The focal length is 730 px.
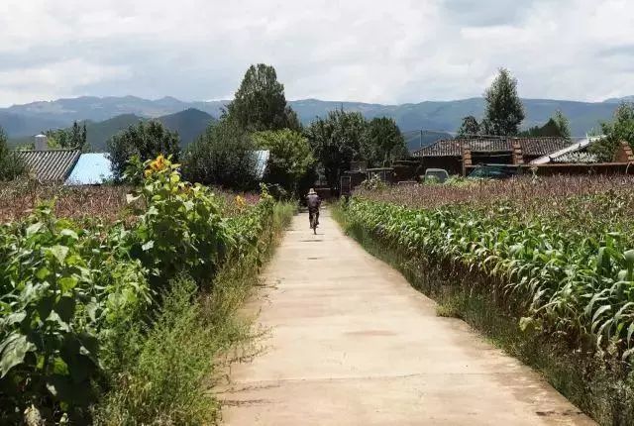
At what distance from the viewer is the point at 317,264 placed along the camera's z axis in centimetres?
1758

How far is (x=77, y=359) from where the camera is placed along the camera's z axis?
13.4 ft

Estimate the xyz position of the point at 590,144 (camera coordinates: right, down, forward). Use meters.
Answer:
(16.91, -4.25, 44.91)

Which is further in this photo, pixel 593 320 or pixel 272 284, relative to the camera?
pixel 272 284

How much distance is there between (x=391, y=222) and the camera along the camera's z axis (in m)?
17.4

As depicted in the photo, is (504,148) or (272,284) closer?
(272,284)

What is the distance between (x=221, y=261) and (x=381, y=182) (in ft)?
94.8

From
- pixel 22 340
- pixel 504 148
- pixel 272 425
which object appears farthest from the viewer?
pixel 504 148

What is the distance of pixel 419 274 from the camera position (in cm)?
1249

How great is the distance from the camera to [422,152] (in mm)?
73375

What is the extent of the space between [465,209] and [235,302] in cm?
468

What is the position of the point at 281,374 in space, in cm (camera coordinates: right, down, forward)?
(-32, 147, 658)

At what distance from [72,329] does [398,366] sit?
3436 millimetres

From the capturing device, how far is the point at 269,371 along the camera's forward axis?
6.73m

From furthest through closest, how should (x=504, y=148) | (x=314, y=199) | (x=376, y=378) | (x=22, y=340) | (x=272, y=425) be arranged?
(x=504, y=148), (x=314, y=199), (x=376, y=378), (x=272, y=425), (x=22, y=340)

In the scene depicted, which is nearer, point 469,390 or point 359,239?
point 469,390

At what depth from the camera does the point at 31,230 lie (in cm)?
454

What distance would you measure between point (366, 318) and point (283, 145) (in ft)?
182

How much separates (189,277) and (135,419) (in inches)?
131

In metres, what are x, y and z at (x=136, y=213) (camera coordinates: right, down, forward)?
(-1.99, 0.01, 8.02)

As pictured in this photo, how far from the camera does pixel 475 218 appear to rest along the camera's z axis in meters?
10.8

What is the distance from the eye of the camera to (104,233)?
752cm

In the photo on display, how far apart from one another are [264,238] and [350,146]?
58195mm
